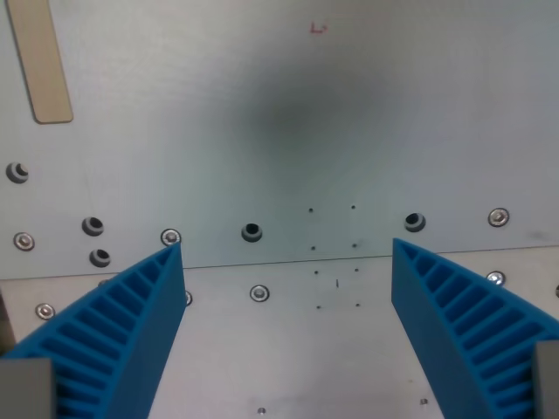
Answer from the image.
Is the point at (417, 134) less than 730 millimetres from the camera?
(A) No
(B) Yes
B
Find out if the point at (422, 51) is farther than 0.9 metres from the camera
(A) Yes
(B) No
B
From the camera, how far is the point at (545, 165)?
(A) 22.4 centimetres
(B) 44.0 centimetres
B
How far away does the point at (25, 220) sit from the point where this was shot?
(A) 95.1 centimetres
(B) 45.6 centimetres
B
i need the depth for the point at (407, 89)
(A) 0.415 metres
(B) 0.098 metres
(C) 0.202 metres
A
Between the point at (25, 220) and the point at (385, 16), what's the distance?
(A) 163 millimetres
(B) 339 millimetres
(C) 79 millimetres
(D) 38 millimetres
B
